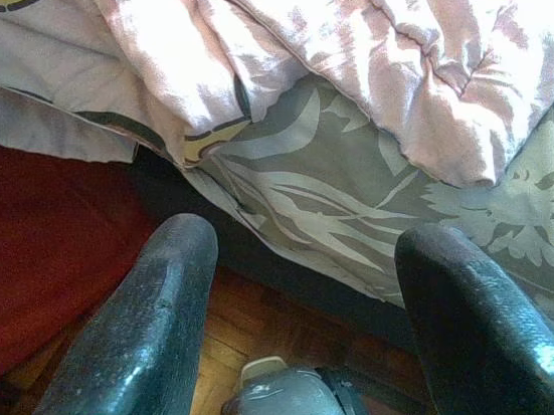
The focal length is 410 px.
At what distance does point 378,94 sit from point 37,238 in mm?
434

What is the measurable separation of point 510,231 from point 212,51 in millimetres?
225

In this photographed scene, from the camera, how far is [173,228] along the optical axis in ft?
0.29

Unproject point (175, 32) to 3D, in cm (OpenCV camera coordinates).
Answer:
(-6.0, -10.3, 24.0)

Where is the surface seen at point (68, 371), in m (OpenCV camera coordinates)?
(-0.029, 0.023, 0.055)

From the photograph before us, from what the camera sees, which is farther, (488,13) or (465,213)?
(465,213)

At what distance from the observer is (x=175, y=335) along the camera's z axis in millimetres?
62

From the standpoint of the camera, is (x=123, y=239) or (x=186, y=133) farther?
(x=123, y=239)

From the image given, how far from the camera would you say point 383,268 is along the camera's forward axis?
0.35m

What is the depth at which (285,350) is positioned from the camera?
0.62 meters

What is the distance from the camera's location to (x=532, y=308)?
0.205ft

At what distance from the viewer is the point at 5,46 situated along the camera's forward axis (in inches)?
10.93

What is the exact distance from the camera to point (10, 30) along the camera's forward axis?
273mm

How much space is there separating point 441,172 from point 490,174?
26 millimetres

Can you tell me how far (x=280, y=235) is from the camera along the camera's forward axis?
1.313 feet

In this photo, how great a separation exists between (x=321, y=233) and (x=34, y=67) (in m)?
0.25

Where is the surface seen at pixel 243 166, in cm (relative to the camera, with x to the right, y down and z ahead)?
(-2.8, -3.4, 33.6)

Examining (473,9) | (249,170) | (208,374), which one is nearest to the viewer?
(473,9)

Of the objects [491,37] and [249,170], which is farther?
[249,170]

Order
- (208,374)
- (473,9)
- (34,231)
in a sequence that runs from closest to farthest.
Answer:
(473,9), (34,231), (208,374)

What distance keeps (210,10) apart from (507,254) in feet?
0.84

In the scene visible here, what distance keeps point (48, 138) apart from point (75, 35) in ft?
0.40

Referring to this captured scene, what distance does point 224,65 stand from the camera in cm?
24.2
